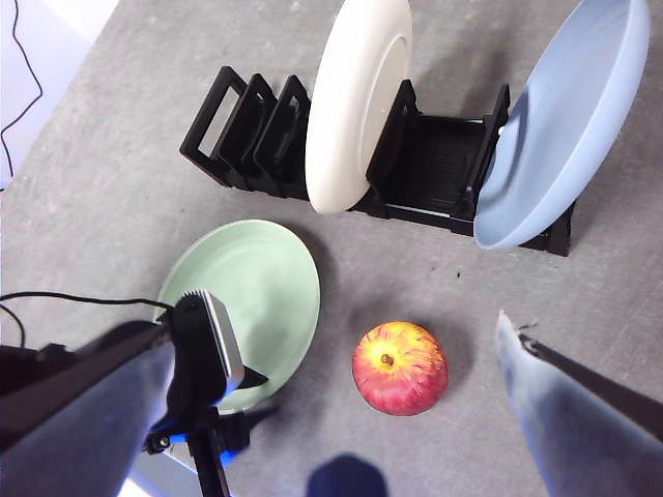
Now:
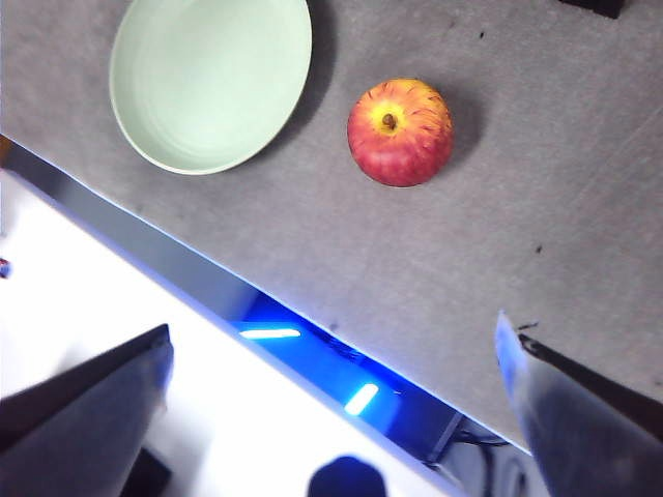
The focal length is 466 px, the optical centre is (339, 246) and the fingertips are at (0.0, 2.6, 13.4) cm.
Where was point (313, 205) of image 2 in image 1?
[330, 435]
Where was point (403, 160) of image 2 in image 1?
[402, 395]
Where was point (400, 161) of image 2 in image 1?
[400, 395]
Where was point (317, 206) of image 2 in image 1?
[334, 436]
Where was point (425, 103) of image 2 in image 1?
[414, 344]
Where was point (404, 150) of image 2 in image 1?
[402, 386]
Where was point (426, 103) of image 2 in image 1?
[415, 344]
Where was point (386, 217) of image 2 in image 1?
[400, 445]
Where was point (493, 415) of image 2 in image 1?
out of view
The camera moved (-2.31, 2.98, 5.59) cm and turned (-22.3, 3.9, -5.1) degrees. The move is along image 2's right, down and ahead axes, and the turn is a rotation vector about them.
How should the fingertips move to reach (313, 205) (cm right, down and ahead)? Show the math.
Same point in image 1: (330, 435)
Lens distortion: small
Without the rotation = (330, 435) rotated by (22.3, -3.9, 5.1) degrees = (292, 242)
Parallax in y = 242 − 205 = 37 px
Pixels from centre = 242 − 246 = -4 px
Depth = (focal length × move down − pixels from centre × move ahead) ÷ parallax = (466 × 2.98 − (-4) × 5.59) ÷ 37 = (1388.68 − (-22.36)) ÷ 37 = 1411.04 ÷ 37 = 38.1 cm
Right of the camera = (x − centre x) × depth ÷ focal length = (313 − 339) × 38.1 ÷ 466 = -2.1 cm
Down from the camera = (y − centre y) × depth ÷ focal length = (205 − 246) × 38.1 ÷ 466 = -3.4 cm
Offset = (right, down, depth) − fingertips = (-2.1, -3.4, 38.1) − (0.0, 2.6, 13.4) = (-2.1, -6.0, 24.7) cm
Would closing now pinch that exact spot? no
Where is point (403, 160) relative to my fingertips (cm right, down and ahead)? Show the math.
Same point in image 1: (402, 395)
Lens distortion: small
Without the rotation = (402, 395) rotated by (22.3, -3.9, 5.1) degrees = (363, 212)
Parallax in y = 212 − 160 = 52 px
Pixels from centre = 212 − 246 = -34 px
Depth = (focal length × move down − pixels from centre × move ahead) ÷ parallax = (466 × 2.98 − (-34) × 5.59) ÷ 52 = (1388.68 − (-190.06)) ÷ 52 = 1578.74 ÷ 52 = 30.4 cm
Right of the camera = (x − centre x) × depth ÷ focal length = (403 − 339) × 30.4 ÷ 466 = 4.2 cm
Down from the camera = (y − centre y) × depth ÷ focal length = (160 − 246) × 30.4 ÷ 466 = -5.6 cm
Offset = (right, down, depth) − fingertips = (4.2, -5.6, 30.4) − (0.0, 2.6, 13.4) = (4.2, -8.2, 17.0) cm
Would closing now pinch that exact spot? no
